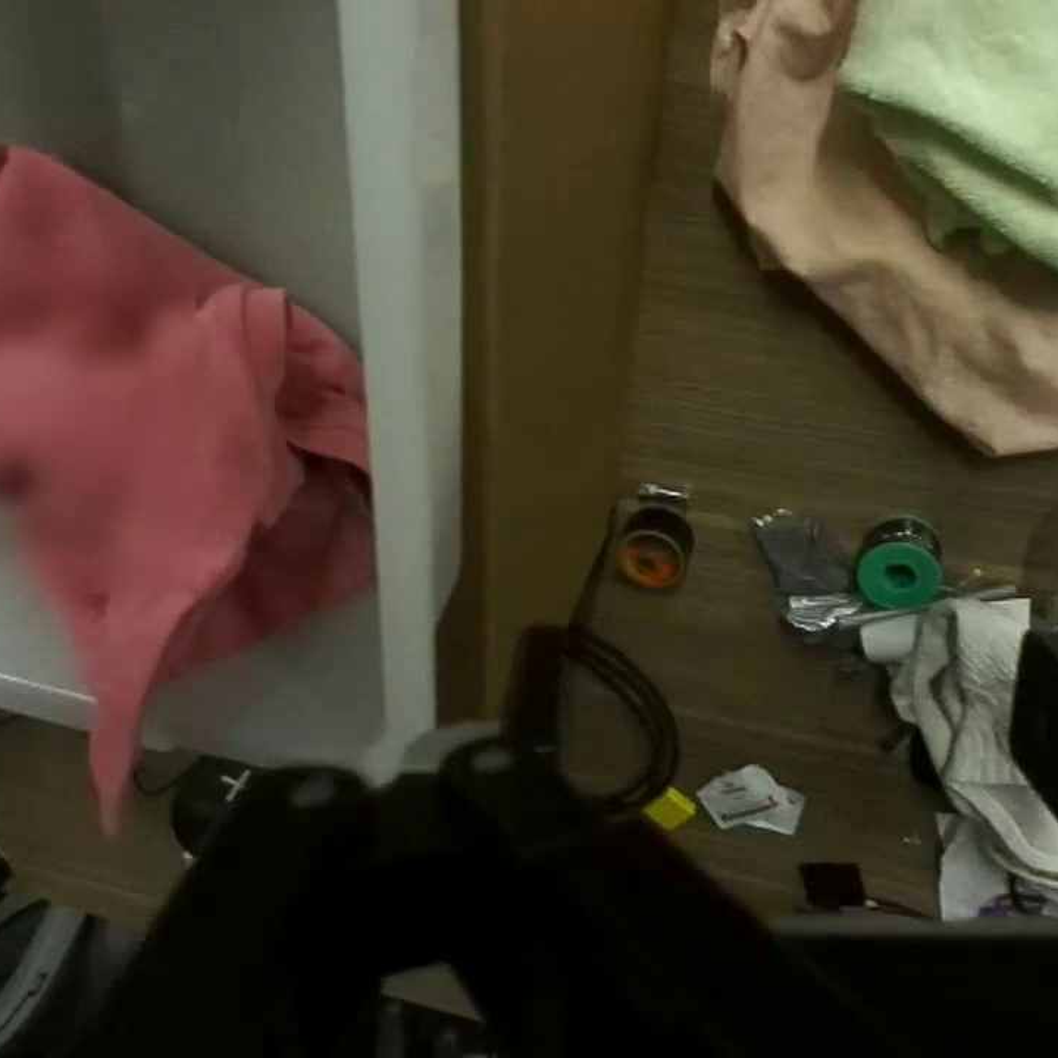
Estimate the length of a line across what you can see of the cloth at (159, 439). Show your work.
Actual span ≈ 17.6 cm
Edges: (23, 148), (254, 641)
Span in the image = √((254 - 23)² + (641 - 148)²) = 544 px
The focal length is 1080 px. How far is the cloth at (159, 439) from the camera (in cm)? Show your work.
Distance = focal length · actual span / span in the image = 1080 · 17.6 / 544 = 34.9 cm
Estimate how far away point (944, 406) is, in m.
0.576
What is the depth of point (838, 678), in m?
0.740
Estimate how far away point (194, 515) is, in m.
0.305
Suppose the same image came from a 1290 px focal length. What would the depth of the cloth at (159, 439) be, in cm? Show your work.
Distance = focal length · actual span / span in the image = 1290 · 17.6 / 544 = 41.7 cm
